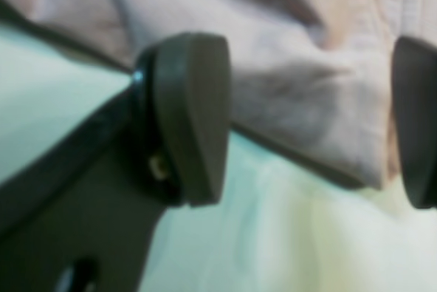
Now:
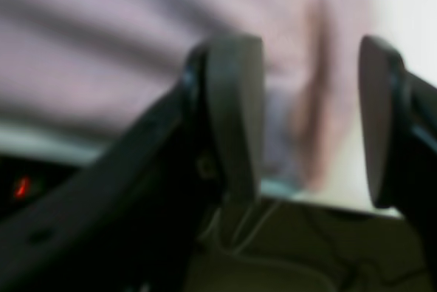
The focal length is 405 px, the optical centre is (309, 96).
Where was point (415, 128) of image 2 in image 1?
on the gripper
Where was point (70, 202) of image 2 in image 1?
on the gripper
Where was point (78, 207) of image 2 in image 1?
on the gripper
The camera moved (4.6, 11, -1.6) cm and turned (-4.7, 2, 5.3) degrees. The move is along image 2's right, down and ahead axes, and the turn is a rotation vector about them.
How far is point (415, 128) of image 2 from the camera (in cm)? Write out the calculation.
Match in image 1: it moves with the camera, so can't triangulate
Depth by eye ≈ 8.4 cm
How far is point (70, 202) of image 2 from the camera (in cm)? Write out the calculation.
Match in image 1: it moves with the camera, so can't triangulate
Depth by eye ≈ 6.3 cm
